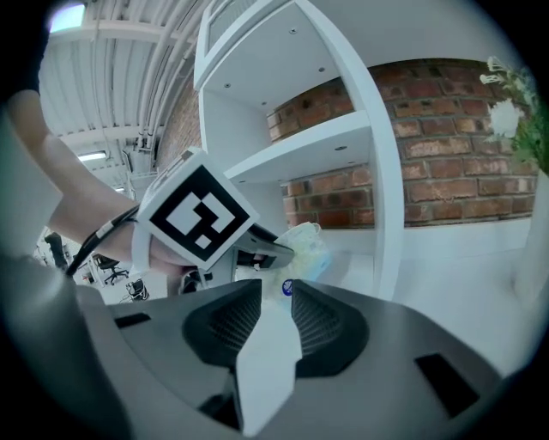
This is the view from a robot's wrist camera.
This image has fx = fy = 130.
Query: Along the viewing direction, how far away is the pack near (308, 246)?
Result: Estimated at 20.1cm.
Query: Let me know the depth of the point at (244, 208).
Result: The camera is 9.4cm from the point at (244, 208).
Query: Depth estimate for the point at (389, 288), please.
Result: Roughly 8.7cm from the viewpoint.
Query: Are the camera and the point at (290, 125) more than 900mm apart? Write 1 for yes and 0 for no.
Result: 0
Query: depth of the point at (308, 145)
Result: Roughly 11.3cm from the viewpoint.
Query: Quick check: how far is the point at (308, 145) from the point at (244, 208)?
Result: roughly 8.4cm
